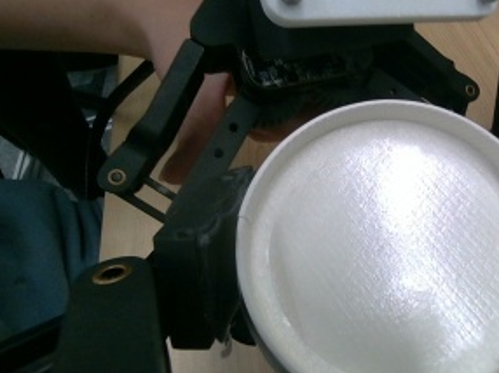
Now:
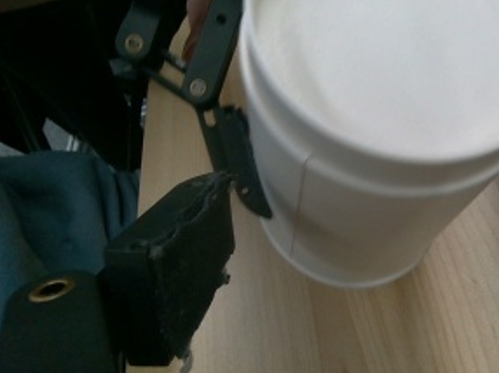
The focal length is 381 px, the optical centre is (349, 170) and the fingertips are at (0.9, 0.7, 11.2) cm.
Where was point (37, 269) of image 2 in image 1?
out of view
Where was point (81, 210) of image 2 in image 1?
[37, 246]
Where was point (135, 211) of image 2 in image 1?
[97, 246]
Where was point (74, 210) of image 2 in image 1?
[29, 246]
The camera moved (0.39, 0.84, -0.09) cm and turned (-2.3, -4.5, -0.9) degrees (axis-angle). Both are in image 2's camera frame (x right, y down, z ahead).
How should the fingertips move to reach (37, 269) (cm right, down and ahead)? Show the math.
In image 1: out of view, so can't triangulate
Depth ≈ 20.0 cm
Right of the camera ≈ -16.6 cm
Down from the camera ≈ 5.3 cm
From the fingertips = (right, down, depth) - fingertips = (-16.6, 5.3, 20.0) - (0.9, 0.7, 11.2) = (-17.5, 4.6, 8.8) cm
Is that point where the fingertips would close? no
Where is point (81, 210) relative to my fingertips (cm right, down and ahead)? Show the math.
In image 1: (37, 246)
Lens distortion: small, but the shift is too small to rely on once the turn is undone
Depth ≈ 26.6 cm
Right of the camera ≈ -19.0 cm
Down from the camera ≈ 2.8 cm
From the fingertips = (right, down, depth) - fingertips = (-19.0, 2.8, 26.6) - (0.9, 0.7, 11.2) = (-19.9, 2.1, 15.4) cm
Is that point where the fingertips would close? no
